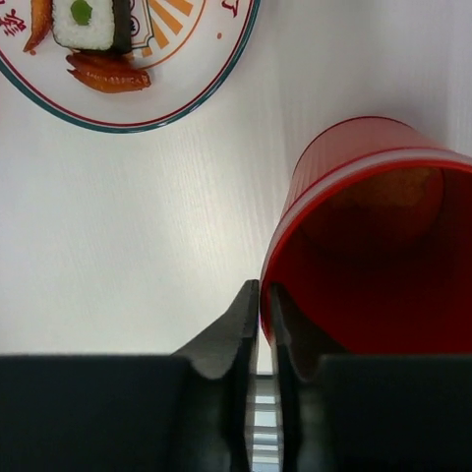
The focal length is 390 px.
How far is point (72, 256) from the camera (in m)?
0.331
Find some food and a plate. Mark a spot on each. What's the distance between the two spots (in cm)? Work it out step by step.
Food: pixel (86, 25), depth: about 23.2 cm
Plate: pixel (189, 41), depth: about 24.7 cm
Difference in the image plane: about 6.0 cm
Depth difference = 24.7 - 23.2 = 1.5 cm
Distance = sqrt(difference in the image plane^2 + depth difference^2) = sqrt(6.0^2 + 1.5^2) = 6.2 cm
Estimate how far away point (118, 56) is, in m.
0.251
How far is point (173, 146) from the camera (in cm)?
28.1
